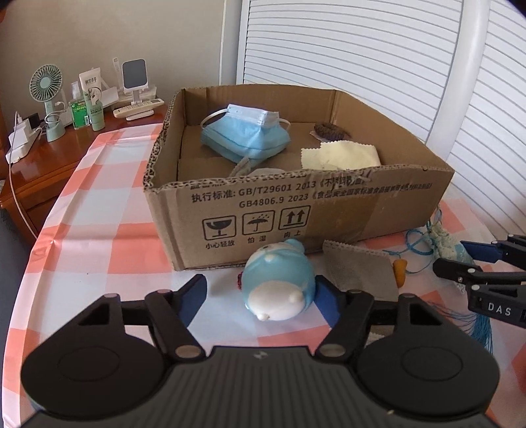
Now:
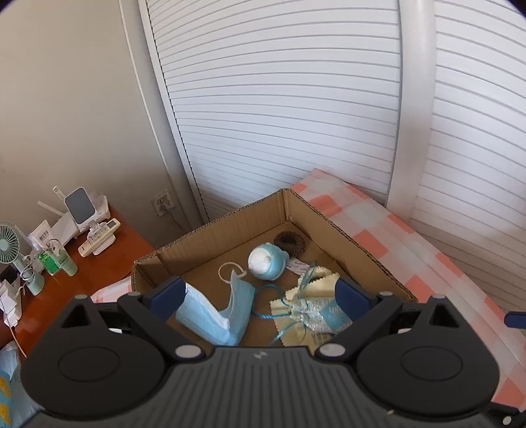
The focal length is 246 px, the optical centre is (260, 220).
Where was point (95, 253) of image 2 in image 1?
[128, 118]
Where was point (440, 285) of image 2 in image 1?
[464, 220]
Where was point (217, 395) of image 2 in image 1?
on the gripper
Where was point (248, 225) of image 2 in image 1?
[296, 105]
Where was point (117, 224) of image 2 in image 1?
[160, 102]
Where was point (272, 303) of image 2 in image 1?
[303, 150]
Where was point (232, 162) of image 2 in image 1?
hidden
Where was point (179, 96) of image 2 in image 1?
[257, 30]
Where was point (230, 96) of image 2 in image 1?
[307, 36]
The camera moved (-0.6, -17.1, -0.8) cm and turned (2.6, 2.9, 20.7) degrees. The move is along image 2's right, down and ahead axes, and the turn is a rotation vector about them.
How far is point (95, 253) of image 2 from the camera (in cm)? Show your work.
Match in image 1: (128, 118)
Lens distortion: too large to triangulate
Depth by eye ≈ 49.8 cm
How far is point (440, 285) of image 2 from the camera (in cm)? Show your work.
Match in image 1: (464, 220)
Lens distortion: too large to triangulate
Depth by eye ≈ 26.2 cm
